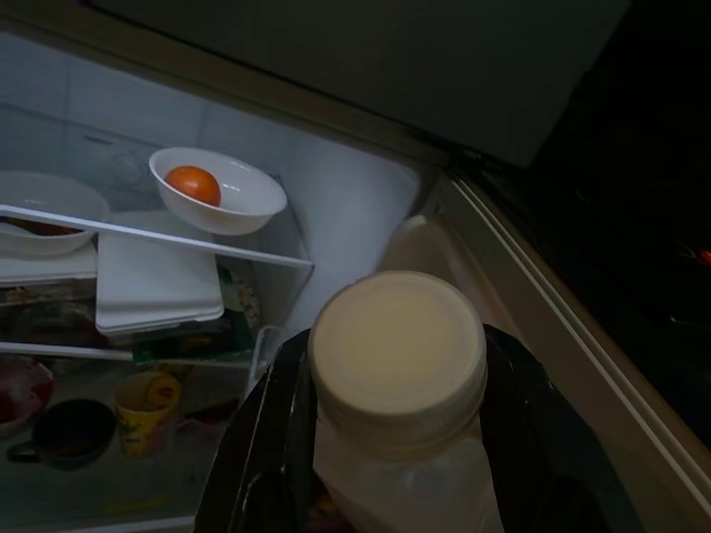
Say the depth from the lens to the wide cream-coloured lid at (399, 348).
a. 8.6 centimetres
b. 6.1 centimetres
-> a.
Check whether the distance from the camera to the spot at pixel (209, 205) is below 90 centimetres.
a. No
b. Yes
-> b.
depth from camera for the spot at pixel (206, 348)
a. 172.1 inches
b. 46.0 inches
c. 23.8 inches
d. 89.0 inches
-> c.
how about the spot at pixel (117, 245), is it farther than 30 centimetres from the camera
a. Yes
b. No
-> a.
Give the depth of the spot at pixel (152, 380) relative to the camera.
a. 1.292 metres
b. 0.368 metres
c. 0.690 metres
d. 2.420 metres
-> c.
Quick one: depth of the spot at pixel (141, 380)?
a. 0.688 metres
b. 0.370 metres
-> a.
